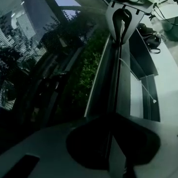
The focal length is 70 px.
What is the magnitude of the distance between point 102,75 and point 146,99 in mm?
701

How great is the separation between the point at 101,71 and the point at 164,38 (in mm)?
1179

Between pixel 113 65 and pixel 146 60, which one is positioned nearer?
pixel 113 65

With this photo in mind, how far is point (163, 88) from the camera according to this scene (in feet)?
1.649

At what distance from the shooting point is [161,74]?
541 mm

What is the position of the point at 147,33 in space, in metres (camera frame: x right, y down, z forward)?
(0.708, -0.699, 0.580)

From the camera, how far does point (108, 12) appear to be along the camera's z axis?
123mm

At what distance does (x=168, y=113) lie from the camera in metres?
0.413

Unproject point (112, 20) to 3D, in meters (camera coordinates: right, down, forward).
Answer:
(0.050, -0.173, 0.132)

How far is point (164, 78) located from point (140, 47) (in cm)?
46.5

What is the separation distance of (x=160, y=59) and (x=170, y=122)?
0.716 meters

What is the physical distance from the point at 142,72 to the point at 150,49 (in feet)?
1.489

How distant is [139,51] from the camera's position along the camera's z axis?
43.4 centimetres

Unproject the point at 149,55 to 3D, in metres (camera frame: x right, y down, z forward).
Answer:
(0.479, -0.264, 0.422)

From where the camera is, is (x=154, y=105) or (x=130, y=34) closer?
(x=130, y=34)

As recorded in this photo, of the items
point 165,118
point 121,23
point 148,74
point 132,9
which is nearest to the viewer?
point 132,9

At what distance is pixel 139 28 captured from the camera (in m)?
0.592

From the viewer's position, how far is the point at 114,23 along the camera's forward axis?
0.456 feet

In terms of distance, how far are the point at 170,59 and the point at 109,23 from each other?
0.941 meters

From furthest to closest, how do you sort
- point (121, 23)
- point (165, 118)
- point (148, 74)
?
point (148, 74)
point (165, 118)
point (121, 23)

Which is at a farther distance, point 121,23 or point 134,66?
point 134,66

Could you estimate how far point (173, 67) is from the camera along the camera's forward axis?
0.437 metres

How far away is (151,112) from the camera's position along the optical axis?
0.514m
